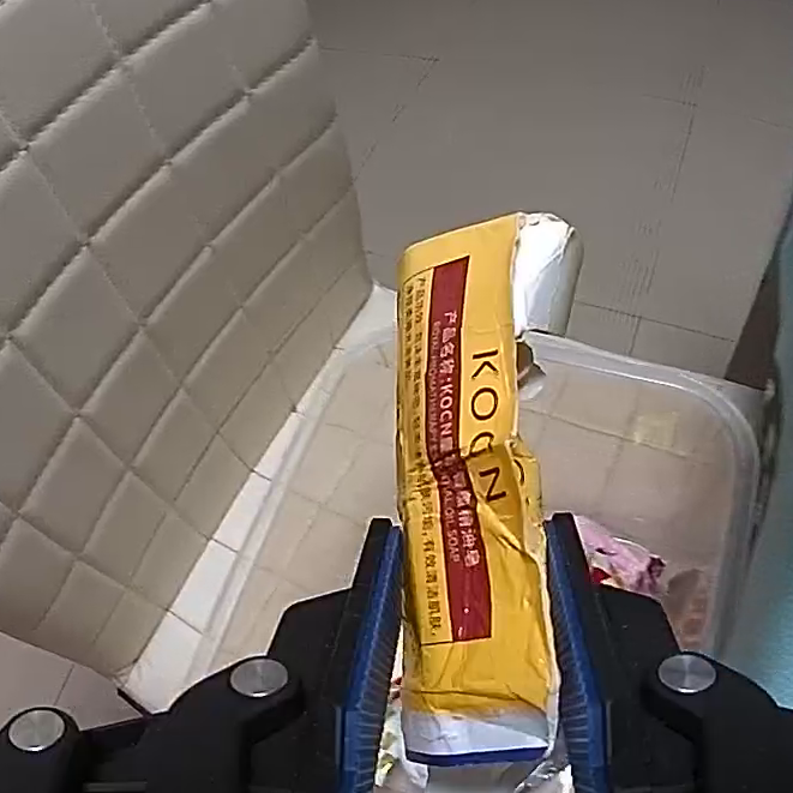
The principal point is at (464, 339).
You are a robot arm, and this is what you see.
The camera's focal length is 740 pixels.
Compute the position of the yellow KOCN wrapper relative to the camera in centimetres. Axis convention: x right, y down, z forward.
[0.1, 4.2, 9.3]

